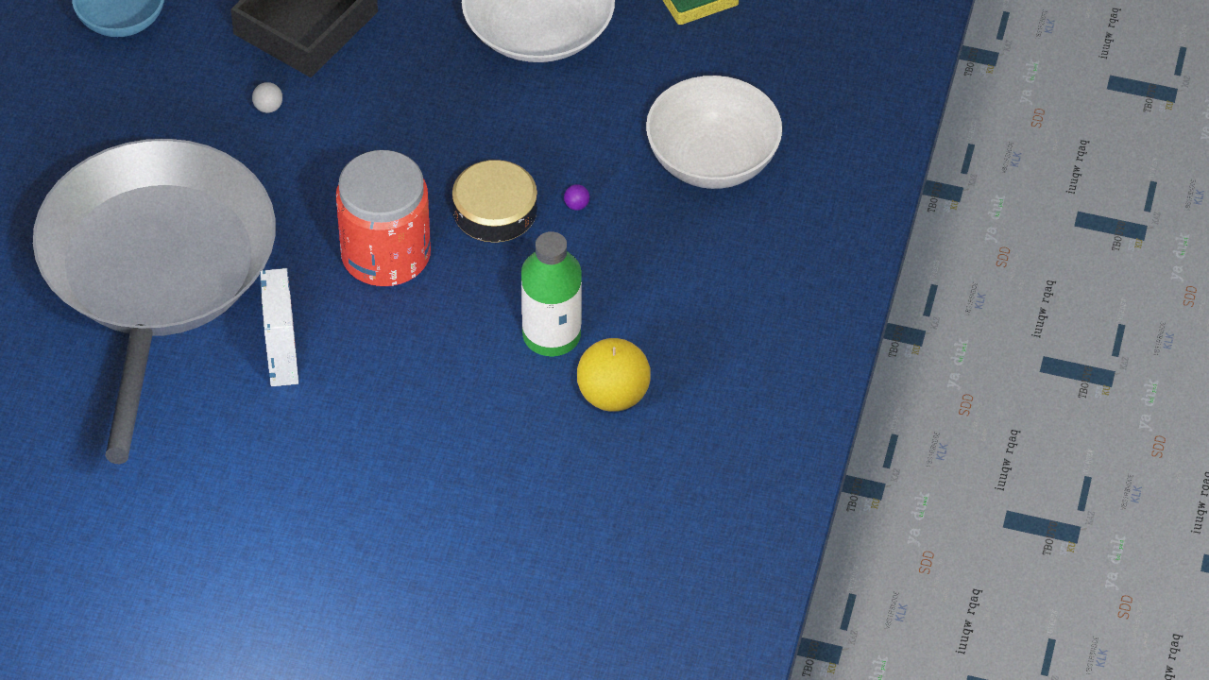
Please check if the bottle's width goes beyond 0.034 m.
Yes

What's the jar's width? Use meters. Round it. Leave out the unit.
0.1

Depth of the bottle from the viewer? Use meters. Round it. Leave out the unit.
3.4

